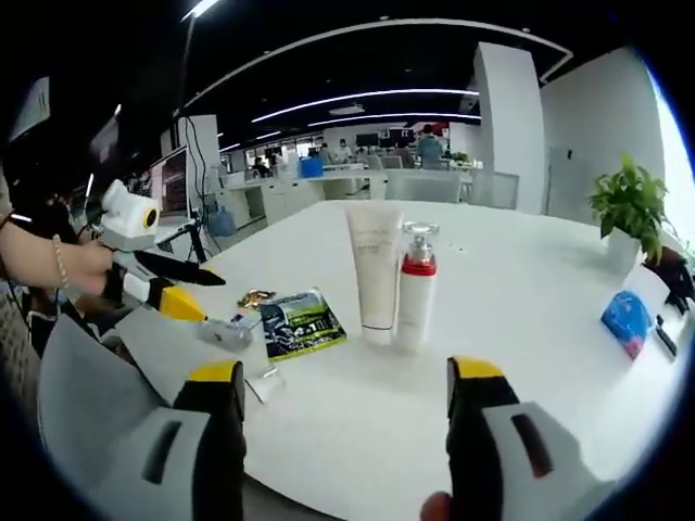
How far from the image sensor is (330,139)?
5373 millimetres

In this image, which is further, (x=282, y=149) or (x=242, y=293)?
(x=282, y=149)

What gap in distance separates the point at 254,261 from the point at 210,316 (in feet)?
0.798

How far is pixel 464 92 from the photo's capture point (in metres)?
3.226

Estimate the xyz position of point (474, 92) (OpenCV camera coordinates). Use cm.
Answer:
(260.6, -339.0, 313.8)

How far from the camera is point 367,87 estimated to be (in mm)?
3791

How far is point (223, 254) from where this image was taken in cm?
67.2

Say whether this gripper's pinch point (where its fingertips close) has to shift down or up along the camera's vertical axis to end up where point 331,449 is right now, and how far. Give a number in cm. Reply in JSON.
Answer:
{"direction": "down", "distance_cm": 13.1}

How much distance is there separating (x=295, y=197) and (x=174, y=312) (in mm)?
2802

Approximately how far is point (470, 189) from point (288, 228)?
156.7cm

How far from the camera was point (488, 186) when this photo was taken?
1545 mm

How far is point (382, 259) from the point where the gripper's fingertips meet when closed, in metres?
0.131

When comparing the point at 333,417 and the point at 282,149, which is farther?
the point at 282,149

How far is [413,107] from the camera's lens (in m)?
4.597

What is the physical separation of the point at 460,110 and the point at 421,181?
5114 mm

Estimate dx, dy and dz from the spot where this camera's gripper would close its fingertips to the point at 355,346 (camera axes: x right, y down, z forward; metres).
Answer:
(0.003, 0.065, 0.171)

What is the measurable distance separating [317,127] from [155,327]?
5.994 metres

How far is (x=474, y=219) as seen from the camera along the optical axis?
77.7 centimetres

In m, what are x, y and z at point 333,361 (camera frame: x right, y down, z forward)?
(-0.015, 0.133, 0.277)

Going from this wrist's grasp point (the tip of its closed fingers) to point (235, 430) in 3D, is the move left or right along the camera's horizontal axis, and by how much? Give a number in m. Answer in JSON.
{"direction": "left", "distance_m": 0.053}

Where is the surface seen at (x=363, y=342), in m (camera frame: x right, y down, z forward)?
(0.025, 0.116, 0.305)

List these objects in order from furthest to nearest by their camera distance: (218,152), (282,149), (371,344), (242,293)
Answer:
(282,149) > (218,152) > (242,293) > (371,344)

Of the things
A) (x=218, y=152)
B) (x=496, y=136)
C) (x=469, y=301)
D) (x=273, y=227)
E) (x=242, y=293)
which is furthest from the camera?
(x=218, y=152)

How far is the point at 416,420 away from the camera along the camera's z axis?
18.7cm

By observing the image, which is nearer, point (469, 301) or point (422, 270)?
point (422, 270)

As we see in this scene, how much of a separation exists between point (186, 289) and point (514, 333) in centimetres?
69.8

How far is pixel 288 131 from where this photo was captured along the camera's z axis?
200.03 inches
